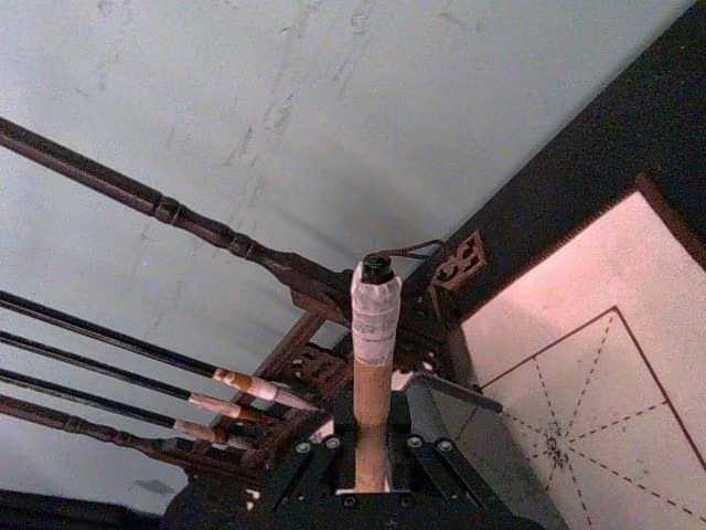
**Question:** Find the distance between the handle located at (373, 381) and the camera.
**Answer:** About 143mm

**Question:** The surface at (482, 452) from the surface at (692, 330), distance?
**Answer:** About 101mm

**Question:** For the surface at (227, 467) and the surface at (609, 276), whose distance to the camera is larger?
**Answer:** The surface at (227, 467)

**Question:** Estimate how far from the lens the surface at (555, 509) is.
**Answer:** About 192mm

**Question:** I'm wondering how far the surface at (555, 509) is from the handle located at (373, 381).
**Answer:** About 121mm

**Question:** In terms of distance to the camera, which is greater: the surface at (238, 260) or the surface at (692, 330)?
**Answer:** The surface at (238, 260)

